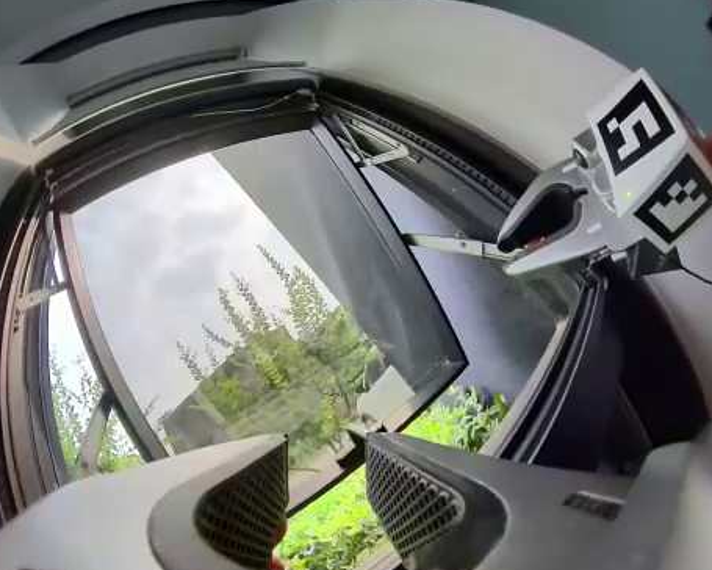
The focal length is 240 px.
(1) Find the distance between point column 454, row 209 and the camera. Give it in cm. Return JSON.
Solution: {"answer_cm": 46.3}
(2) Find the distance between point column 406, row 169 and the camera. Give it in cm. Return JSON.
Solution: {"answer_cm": 50.9}
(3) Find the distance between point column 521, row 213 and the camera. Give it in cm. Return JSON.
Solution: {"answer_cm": 20.7}
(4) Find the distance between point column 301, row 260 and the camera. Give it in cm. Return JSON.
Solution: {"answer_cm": 50.2}
